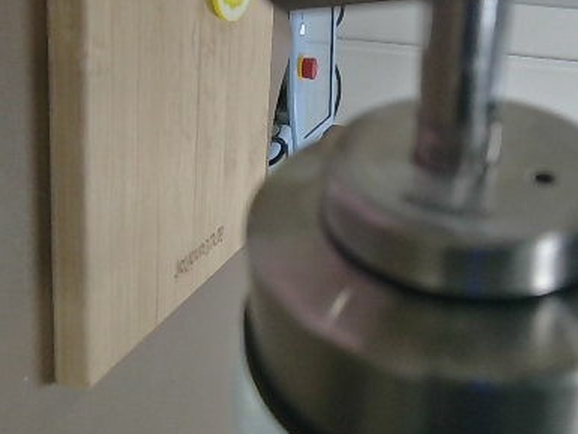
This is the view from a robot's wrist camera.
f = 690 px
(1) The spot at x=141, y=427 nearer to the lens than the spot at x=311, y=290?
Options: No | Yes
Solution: No
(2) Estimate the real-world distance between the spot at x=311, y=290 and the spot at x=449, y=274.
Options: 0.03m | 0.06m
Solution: 0.03m
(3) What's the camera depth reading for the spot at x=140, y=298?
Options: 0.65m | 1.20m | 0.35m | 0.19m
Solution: 0.35m
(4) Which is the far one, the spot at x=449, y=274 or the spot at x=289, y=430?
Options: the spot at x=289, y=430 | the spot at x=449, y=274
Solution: the spot at x=289, y=430
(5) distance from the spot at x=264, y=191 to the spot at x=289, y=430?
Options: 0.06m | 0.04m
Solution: 0.06m
